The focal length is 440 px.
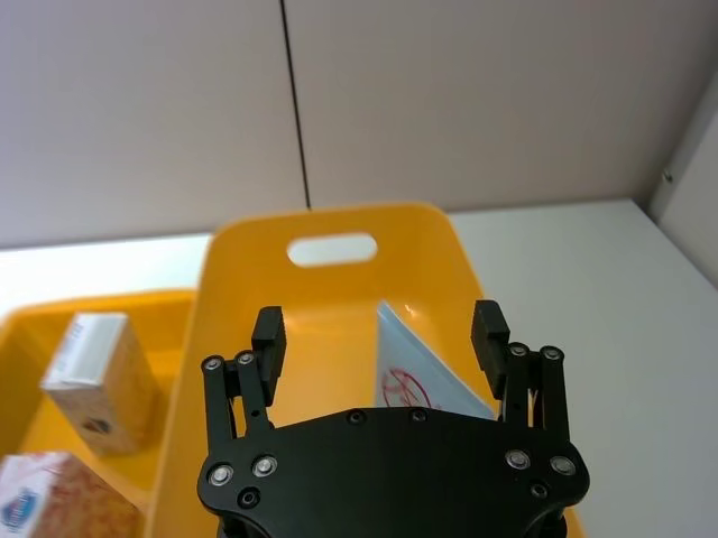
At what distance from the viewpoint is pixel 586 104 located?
45.8cm

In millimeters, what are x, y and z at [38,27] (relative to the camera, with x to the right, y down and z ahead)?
(-275, -205, 373)

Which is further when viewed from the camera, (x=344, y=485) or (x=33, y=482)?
(x=33, y=482)

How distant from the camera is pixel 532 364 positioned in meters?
0.147

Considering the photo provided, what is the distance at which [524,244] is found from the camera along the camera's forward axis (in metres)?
0.538

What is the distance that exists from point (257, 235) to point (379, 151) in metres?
0.186

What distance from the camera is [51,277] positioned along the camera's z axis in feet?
1.601

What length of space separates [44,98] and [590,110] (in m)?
0.547

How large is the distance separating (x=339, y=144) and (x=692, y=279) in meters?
0.430

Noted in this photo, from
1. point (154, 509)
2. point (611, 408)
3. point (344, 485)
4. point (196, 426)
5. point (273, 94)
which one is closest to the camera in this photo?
point (344, 485)

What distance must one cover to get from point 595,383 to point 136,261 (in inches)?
19.70

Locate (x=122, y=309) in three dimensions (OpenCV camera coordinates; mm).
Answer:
(-202, 36, 372)

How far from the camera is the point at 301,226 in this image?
38.1cm

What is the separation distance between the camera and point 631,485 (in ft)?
1.112

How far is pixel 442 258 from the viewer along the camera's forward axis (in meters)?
0.388

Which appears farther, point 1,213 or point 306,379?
point 1,213

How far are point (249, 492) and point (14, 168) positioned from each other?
0.522m

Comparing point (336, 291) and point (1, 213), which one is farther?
point (1, 213)

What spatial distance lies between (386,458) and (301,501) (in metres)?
0.022

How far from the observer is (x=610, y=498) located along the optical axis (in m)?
0.333

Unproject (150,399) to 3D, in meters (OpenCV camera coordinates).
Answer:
(-0.179, 0.113, 0.373)

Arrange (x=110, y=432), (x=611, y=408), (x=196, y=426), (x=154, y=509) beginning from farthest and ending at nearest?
(x=611, y=408) > (x=110, y=432) > (x=196, y=426) > (x=154, y=509)

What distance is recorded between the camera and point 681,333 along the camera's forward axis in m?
0.444
